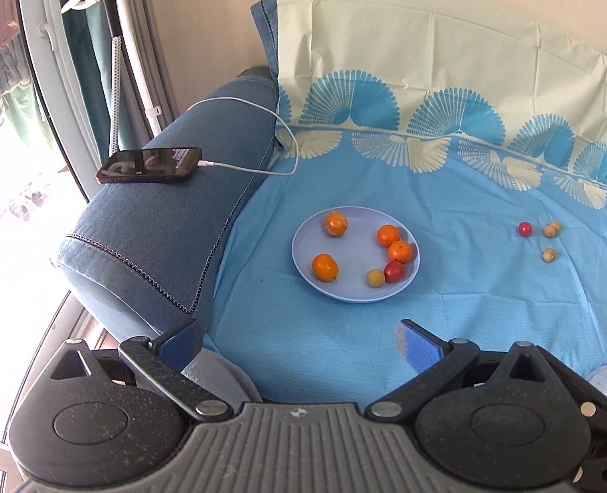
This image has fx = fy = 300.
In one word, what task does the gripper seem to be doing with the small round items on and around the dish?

Sorting

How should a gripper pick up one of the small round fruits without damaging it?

Close the jaws gently around its sides so that it isn't squashed.

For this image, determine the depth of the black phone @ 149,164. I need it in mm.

about 379 mm

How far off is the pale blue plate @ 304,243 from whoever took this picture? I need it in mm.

about 473 mm

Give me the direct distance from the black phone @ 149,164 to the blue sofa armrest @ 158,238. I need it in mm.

about 131 mm

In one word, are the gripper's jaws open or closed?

Open

